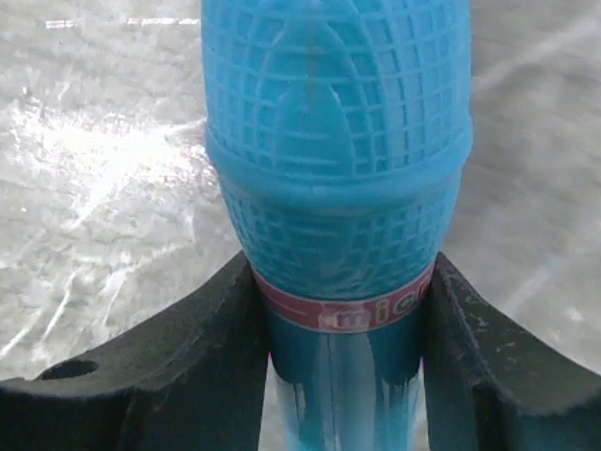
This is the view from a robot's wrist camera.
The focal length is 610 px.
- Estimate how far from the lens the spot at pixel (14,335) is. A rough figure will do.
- Approx. 219 millimeters.
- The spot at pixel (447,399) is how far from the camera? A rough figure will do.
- Approx. 98 millimeters.
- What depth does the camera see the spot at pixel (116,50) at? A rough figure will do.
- Approx. 179 millimeters.
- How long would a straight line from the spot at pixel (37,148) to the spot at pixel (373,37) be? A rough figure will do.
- Approx. 140 millimeters.
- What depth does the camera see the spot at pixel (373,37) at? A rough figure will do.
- Approx. 82 millimeters.
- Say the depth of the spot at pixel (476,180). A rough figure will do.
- Approx. 199 millimeters.
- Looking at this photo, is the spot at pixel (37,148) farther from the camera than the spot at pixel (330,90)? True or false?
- True.
